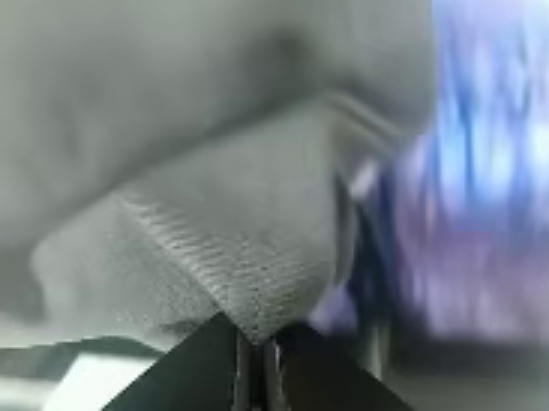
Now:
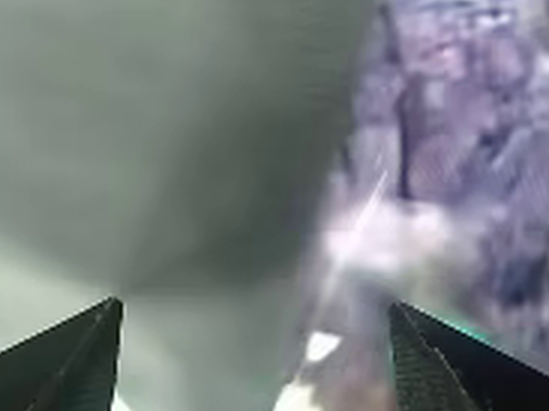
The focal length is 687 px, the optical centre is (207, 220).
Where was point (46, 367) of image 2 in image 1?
on the gripper
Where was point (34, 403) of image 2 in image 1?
on the gripper
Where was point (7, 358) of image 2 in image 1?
on the gripper
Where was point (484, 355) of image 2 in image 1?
on the gripper
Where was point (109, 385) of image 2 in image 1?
on the gripper
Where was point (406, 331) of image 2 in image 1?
on the gripper
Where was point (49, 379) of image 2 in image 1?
on the gripper
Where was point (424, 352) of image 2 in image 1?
on the gripper
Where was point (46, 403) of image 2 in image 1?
on the gripper
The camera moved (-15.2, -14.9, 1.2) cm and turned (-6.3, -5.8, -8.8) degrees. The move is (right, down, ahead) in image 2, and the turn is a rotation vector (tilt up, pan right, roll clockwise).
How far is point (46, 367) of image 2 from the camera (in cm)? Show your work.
In image 1: it moves with the camera, so can't triangulate
Estimated depth ≈ 12.4 cm
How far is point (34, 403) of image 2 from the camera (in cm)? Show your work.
In image 1: it moves with the camera, so can't triangulate
Estimated depth ≈ 11.6 cm
